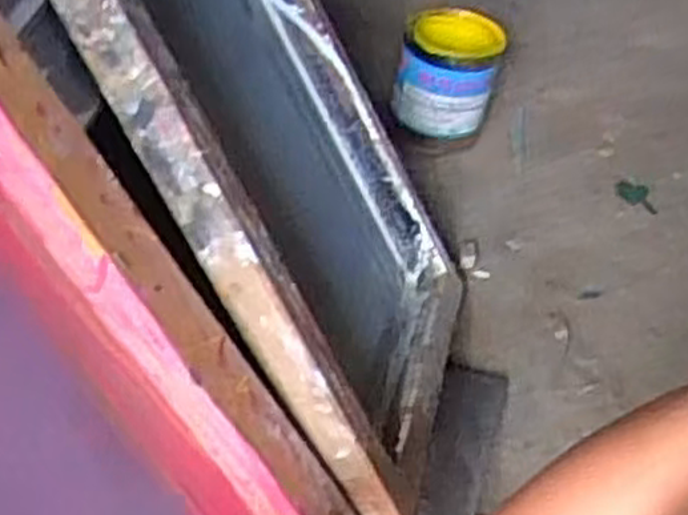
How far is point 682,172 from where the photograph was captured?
1.14 metres

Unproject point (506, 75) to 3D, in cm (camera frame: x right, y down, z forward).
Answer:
(20.4, -23.1, 124.3)

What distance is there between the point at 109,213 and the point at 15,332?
0.250 ft

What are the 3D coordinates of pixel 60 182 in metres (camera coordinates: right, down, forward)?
(-0.141, -0.037, 0.470)

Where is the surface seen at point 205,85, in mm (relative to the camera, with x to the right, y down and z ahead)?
(-108, -133, 743)

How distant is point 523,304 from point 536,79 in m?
0.44

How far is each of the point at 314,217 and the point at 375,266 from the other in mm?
73

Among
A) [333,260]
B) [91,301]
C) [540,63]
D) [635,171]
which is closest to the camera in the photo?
[91,301]

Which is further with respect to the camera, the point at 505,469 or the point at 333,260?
the point at 333,260

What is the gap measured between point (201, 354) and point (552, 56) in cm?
94.3

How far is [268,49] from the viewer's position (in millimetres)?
784

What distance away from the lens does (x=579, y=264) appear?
3.192ft

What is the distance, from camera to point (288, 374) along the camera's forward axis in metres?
0.57

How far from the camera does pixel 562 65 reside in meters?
1.32

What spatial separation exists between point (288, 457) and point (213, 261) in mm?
121

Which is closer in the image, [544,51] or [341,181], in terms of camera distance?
[341,181]

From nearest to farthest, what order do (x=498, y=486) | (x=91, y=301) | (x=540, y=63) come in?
1. (x=91, y=301)
2. (x=498, y=486)
3. (x=540, y=63)

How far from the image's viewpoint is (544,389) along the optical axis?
2.751 ft

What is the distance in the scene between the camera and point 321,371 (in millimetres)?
565

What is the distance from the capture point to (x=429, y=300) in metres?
0.84

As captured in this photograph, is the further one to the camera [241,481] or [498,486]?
[498,486]

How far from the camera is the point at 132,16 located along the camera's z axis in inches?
19.63

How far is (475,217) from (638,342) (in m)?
0.21
